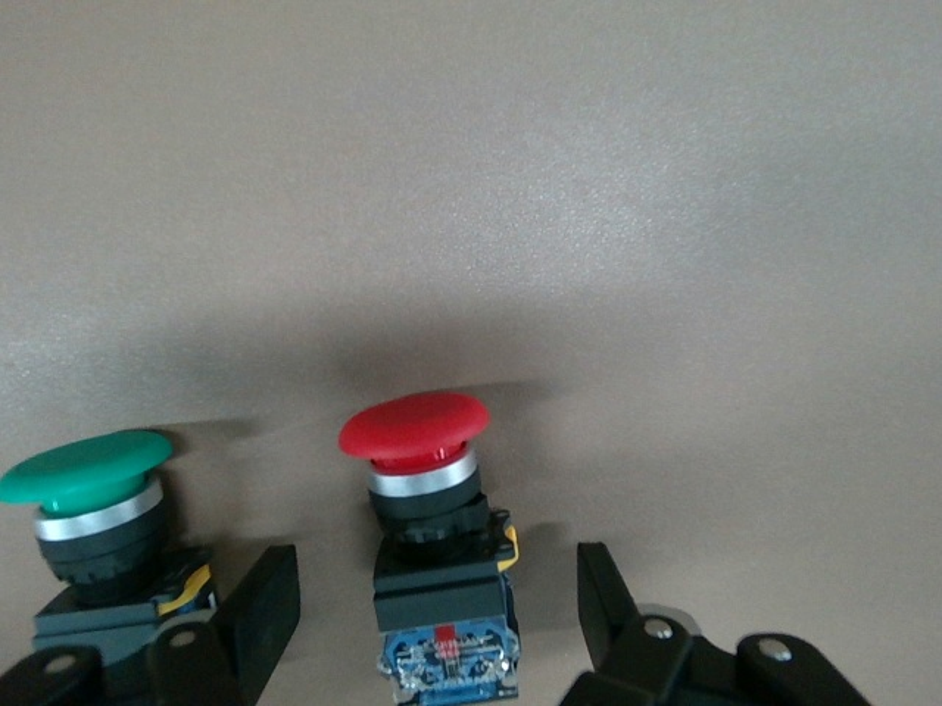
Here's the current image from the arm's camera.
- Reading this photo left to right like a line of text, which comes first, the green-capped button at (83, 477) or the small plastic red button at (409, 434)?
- the green-capped button
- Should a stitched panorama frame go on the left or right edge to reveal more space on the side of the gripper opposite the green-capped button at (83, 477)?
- right
